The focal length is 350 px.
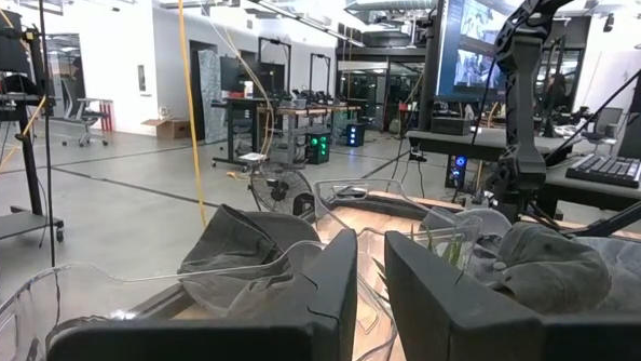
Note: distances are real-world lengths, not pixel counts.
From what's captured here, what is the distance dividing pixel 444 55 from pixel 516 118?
1.886 ft

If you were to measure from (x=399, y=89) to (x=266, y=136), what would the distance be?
8.517 feet

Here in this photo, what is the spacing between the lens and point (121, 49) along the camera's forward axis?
6.143 metres

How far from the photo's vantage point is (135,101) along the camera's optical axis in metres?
6.332

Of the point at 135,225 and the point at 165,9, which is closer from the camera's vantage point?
the point at 135,225

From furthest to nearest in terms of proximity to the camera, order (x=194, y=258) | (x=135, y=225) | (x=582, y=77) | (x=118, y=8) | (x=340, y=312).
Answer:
(x=118, y=8) > (x=582, y=77) > (x=135, y=225) > (x=194, y=258) > (x=340, y=312)

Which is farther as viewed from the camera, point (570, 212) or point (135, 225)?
point (135, 225)

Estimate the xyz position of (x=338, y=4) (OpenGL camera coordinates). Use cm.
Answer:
(30.7, 297.1, -589.2)

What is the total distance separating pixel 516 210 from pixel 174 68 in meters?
6.785

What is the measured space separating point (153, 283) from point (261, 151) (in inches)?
194.38

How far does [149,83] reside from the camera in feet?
20.343

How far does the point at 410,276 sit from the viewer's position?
7.6 centimetres

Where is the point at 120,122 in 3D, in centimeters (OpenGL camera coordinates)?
(-363.6, 105.0, -645.6)

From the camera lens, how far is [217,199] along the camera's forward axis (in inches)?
144.82

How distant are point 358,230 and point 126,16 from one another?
6892 mm

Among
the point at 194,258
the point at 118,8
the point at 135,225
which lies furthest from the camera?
the point at 118,8

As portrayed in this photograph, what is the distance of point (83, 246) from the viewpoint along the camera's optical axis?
2.530m

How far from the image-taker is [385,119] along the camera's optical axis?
6269 millimetres

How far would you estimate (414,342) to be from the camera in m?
0.076

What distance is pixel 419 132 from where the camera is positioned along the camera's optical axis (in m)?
1.258

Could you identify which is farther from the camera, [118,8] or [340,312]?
[118,8]

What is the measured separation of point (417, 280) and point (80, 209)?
3828 millimetres

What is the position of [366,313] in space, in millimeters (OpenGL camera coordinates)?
(56, -163, -424)
